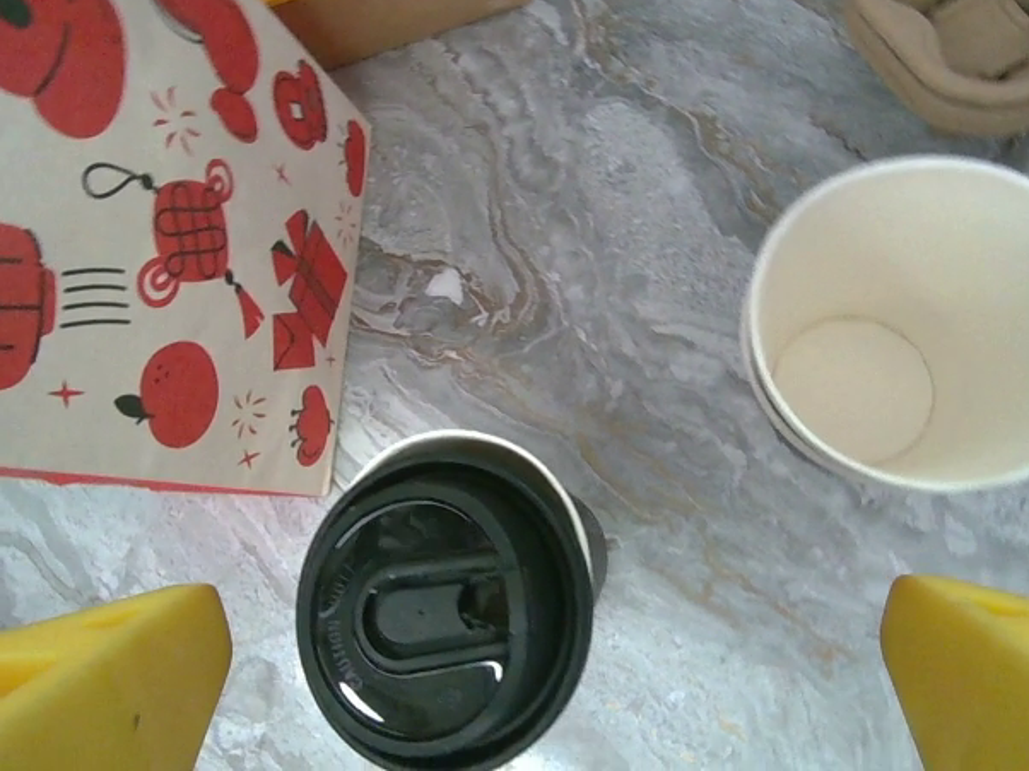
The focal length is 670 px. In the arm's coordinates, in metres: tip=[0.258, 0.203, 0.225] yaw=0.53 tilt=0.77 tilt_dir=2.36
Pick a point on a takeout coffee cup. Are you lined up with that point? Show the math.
Takeout coffee cup: pixel (457, 566)
Spot straight below the gripper: (674, 576)
Gap right in the image: about -0.046 m
Gap up in the image: about 0.007 m
Image right, in the arm's axes = (cos(yaw), sin(yaw)) = (cos(0.53), sin(0.53)) = (0.863, 0.506)
Image up, in the arm's axes = (-sin(yaw), cos(yaw)) = (-0.506, 0.863)
Move = gap right * image right + gap up * image up = -0.046 * (0.863, 0.506) + 0.007 * (-0.506, 0.863) = (-0.043, -0.017) m
New position = tip + move = (0.258, 0.203) + (-0.043, -0.017) = (0.215, 0.186) m
Distance to move = sqrt((-0.043)^2 + (-0.017)^2) = 0.046 m
Lined up (within 0.02 m)? 0.046 >= 0.02, so no
